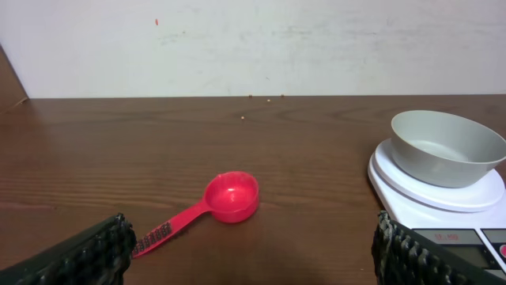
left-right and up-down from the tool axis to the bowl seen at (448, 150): right by 26.3 cm and down by 8.8 cm
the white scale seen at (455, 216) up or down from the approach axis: down
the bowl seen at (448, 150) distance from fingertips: 36.3 cm
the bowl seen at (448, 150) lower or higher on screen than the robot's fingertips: higher
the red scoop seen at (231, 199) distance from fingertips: 23.2 cm
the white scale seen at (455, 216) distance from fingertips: 28.4 cm
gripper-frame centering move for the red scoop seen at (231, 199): left by 2.9 cm and down by 13.3 cm
